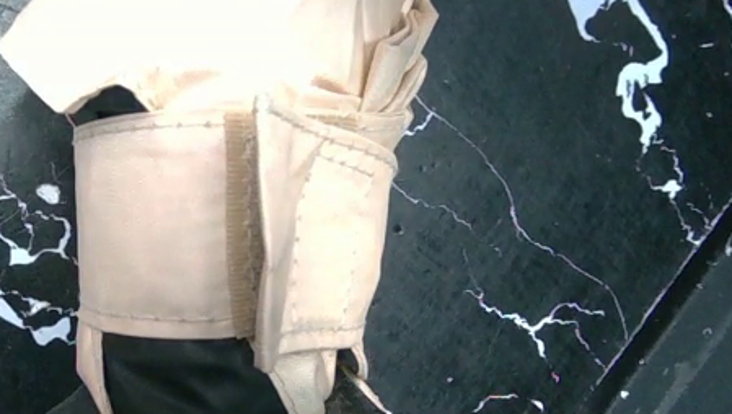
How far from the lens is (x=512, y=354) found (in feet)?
0.628

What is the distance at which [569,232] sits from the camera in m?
0.198

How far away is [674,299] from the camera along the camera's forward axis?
0.219 metres

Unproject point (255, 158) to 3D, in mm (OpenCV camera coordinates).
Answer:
(-14, -6, 90)

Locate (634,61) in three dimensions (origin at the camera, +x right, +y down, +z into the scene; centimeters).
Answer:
(6.9, -3.7, 20.4)

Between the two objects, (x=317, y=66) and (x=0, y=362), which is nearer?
(x=317, y=66)

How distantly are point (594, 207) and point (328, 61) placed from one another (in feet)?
0.411

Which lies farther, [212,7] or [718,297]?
[718,297]

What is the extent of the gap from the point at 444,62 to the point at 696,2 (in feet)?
0.266

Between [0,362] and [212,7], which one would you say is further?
[0,362]

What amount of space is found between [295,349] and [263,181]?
0.025 m

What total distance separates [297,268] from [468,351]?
100 mm

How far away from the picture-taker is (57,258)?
0.442 ft

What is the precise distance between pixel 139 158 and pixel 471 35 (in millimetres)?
110

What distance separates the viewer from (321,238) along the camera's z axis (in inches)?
3.80

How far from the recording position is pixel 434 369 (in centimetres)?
18.0

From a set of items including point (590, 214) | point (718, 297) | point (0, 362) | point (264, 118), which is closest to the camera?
point (264, 118)

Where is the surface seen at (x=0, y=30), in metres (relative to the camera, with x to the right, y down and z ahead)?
(-0.070, -0.034, 0.128)

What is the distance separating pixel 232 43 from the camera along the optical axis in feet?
0.293

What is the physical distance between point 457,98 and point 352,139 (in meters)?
0.086

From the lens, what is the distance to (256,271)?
3.64 inches

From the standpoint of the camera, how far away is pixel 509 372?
0.191 m

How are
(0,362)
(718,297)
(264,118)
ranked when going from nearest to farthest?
1. (264,118)
2. (0,362)
3. (718,297)
